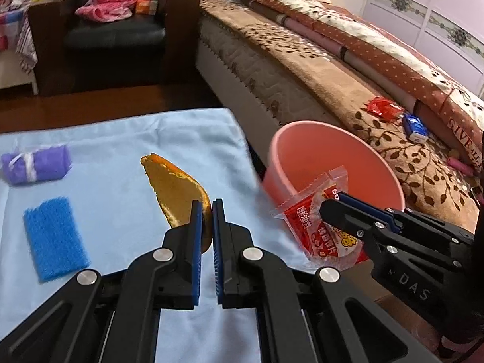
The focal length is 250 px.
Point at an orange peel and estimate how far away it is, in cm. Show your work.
Location: (172, 191)
Edges: (161, 210), (204, 188)
Apparent size = sqrt((204 - 161)^2 + (210 - 188)^2) = 48 px
Physical size ≈ 2.8 cm
Depth = focal length * physical size / apparent size = 250 * 2.8 / 48 = 14.6 cm
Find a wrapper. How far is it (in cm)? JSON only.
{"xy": [320, 222], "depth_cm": 17.0}
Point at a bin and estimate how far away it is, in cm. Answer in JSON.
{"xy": [330, 150], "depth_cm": 39.9}
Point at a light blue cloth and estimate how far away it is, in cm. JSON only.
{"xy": [114, 146], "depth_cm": 31.3}
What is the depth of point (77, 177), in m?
0.271
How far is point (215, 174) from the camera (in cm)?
31.4
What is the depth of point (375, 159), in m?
0.346
